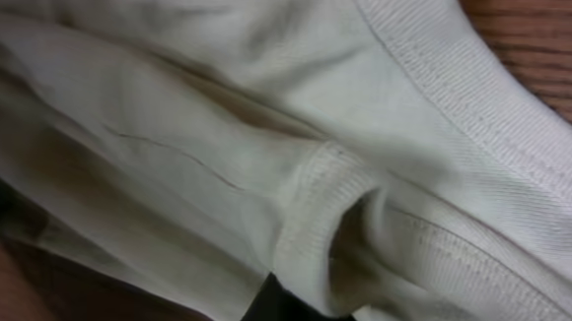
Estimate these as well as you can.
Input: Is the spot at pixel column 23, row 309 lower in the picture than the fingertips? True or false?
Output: true
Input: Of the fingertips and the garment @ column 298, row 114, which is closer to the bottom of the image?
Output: the fingertips
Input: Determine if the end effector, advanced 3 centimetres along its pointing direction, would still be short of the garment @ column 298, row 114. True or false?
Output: false
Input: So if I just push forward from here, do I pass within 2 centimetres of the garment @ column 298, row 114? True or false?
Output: false
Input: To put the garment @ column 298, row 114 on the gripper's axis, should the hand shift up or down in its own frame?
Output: up
